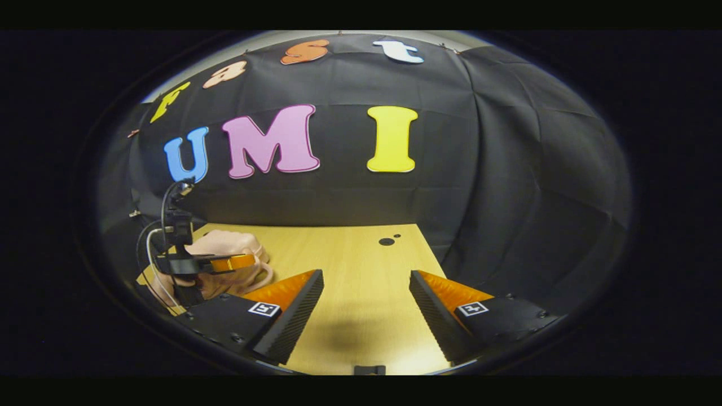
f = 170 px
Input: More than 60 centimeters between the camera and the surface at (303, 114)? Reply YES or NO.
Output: NO
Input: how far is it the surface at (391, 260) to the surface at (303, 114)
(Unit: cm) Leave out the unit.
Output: 58.0
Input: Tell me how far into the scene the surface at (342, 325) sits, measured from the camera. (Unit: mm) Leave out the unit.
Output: 273
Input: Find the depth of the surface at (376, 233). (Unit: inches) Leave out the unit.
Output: 24.7
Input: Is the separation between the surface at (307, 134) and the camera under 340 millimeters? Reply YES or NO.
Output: NO
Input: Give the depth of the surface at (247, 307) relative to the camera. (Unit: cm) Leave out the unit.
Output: 6.2
